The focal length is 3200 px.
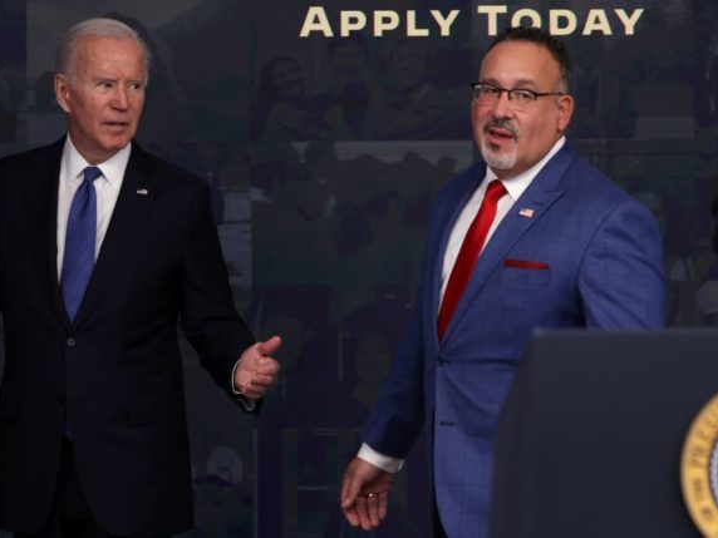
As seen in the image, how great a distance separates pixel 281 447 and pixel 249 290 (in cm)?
50

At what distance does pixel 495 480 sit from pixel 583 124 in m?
5.39

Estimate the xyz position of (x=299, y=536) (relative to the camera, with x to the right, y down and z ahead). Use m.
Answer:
(-0.19, 0.84, 10.05)

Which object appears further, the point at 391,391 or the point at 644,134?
the point at 644,134

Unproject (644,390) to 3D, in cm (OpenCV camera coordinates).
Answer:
(37, 16, 416)

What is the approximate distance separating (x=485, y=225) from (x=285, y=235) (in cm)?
319

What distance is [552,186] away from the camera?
22.2ft

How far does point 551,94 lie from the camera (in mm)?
6822

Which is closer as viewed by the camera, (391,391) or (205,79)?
(391,391)

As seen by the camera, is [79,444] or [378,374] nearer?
[79,444]

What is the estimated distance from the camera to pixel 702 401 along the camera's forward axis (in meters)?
4.16

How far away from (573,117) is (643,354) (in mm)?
5751

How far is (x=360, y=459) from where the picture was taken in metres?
7.15

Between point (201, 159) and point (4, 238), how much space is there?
2344mm

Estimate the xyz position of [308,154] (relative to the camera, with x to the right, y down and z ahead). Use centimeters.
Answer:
(-16, -35, 993)

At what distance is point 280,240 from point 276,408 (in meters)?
0.53

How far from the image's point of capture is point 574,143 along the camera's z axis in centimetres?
983

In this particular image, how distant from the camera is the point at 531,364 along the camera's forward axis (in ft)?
13.5

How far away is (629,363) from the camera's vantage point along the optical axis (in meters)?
4.15

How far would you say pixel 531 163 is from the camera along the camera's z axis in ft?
22.4

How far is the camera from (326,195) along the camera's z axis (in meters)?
9.93
